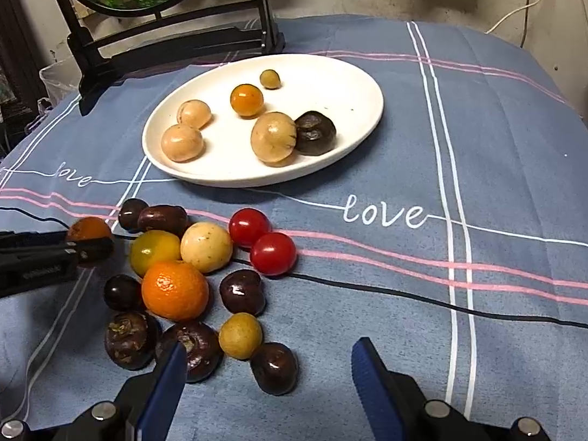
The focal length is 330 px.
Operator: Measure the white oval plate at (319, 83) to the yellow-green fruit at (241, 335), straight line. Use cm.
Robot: Looks like 31.7 cm.
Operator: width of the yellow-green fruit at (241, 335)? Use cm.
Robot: 2.5 cm or so.
